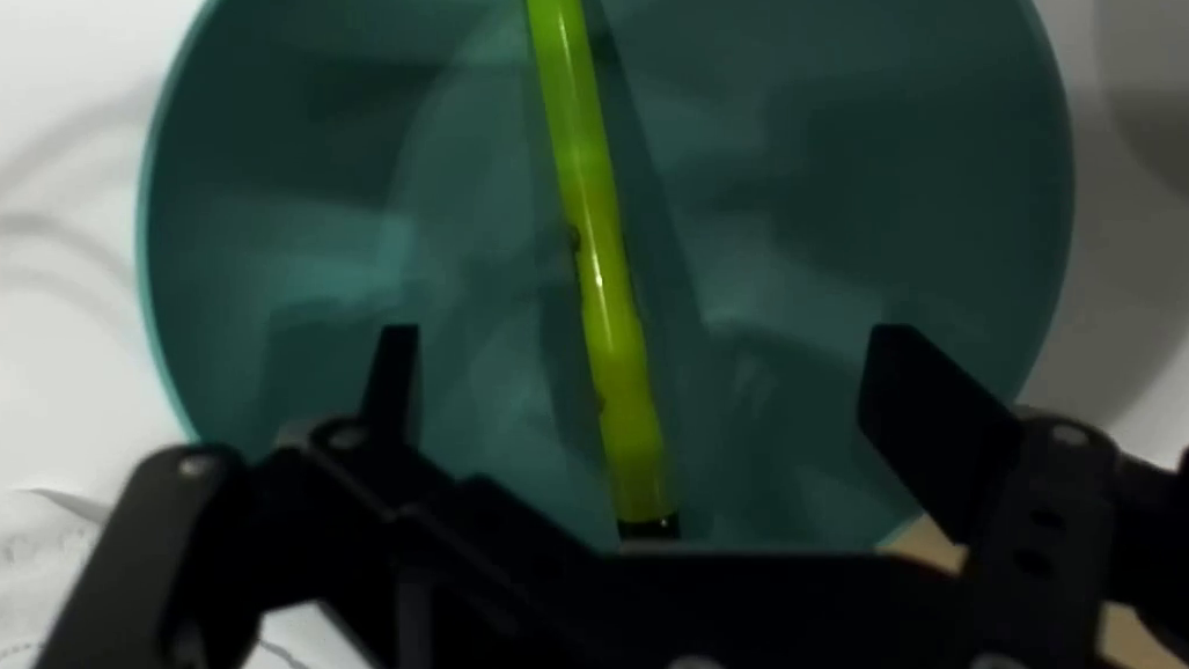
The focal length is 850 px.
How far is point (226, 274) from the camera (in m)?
0.169
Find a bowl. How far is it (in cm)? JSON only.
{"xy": [830, 81], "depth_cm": 18.3}
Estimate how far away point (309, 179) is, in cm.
18.8
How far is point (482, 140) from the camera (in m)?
0.207
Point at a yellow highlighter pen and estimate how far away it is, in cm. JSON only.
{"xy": [552, 0], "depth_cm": 18.1}
